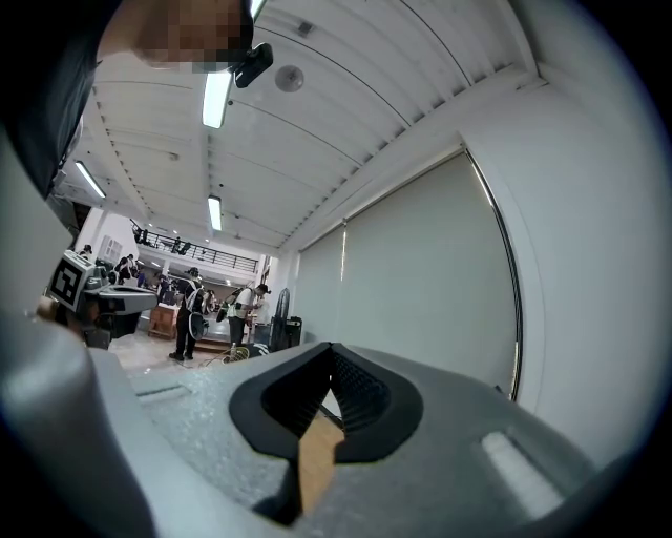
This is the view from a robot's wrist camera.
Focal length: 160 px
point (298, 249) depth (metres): 3.52
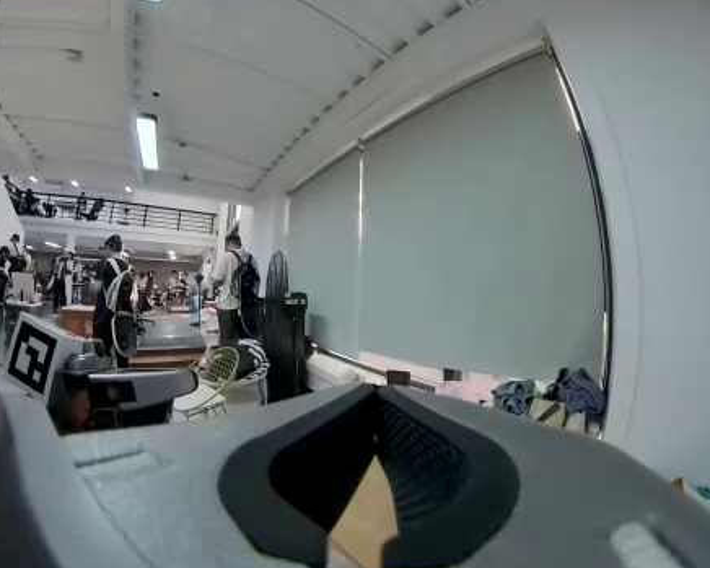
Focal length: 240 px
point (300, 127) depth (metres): 2.41
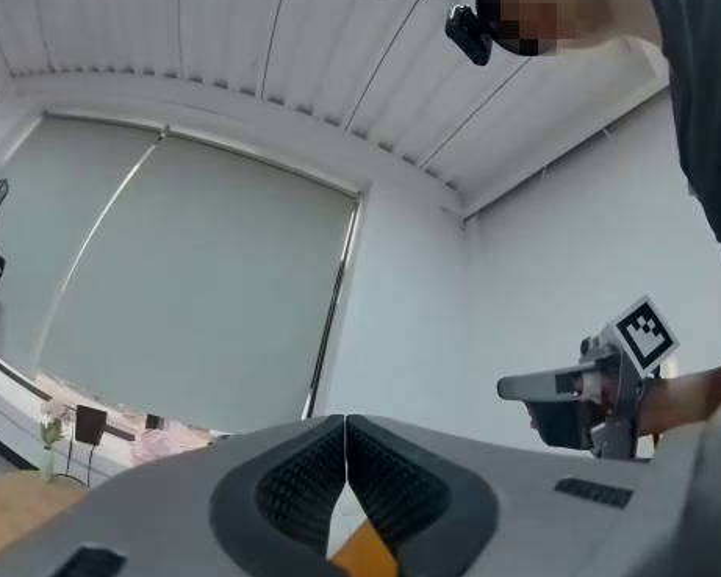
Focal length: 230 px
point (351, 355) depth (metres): 1.33
